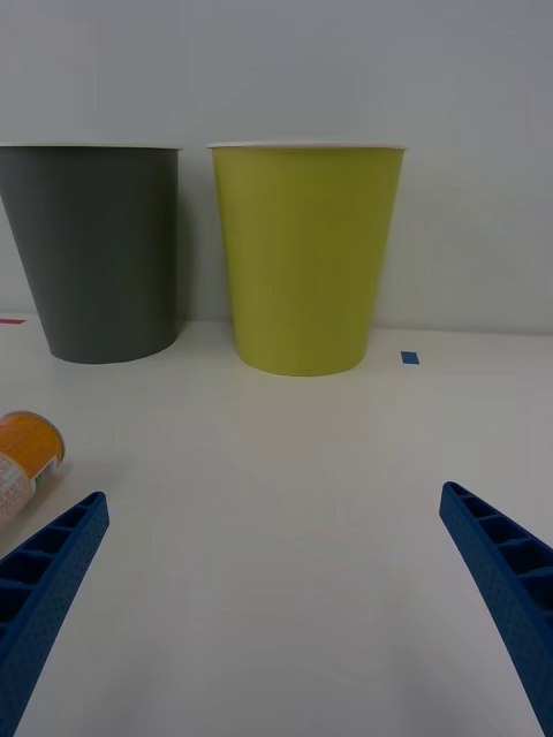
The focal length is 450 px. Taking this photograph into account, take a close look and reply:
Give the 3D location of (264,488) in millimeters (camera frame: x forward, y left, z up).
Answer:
(323, 7, -85)

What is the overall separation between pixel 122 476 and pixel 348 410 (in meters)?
0.21

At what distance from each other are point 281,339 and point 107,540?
0.27m

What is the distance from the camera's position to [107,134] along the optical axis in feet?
1.84

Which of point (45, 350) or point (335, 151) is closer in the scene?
point (335, 151)

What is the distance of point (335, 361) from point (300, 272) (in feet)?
0.36

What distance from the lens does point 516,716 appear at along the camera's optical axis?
19.0 centimetres

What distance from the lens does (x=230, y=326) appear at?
64.4 cm

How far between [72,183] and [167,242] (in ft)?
0.39

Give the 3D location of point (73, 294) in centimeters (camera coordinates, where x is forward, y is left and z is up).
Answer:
(48.2, 21.6, 8.1)

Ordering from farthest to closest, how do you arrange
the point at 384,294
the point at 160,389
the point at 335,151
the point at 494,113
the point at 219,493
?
the point at 384,294 > the point at 494,113 > the point at 160,389 > the point at 335,151 > the point at 219,493

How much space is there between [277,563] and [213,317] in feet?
1.50

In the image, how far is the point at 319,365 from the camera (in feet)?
1.61

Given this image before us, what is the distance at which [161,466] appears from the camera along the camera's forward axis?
0.34m

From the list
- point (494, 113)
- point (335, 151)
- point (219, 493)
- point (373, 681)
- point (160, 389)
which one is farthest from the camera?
point (494, 113)

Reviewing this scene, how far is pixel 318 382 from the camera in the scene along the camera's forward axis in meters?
0.48

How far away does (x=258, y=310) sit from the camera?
473 mm

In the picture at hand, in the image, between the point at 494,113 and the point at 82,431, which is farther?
the point at 494,113

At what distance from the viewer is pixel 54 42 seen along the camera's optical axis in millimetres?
523

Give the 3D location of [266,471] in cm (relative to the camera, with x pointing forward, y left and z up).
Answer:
(34.1, 0.6, -7.7)

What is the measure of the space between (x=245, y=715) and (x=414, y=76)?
59.7cm

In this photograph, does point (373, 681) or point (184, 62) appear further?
point (184, 62)

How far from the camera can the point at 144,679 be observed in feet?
0.66
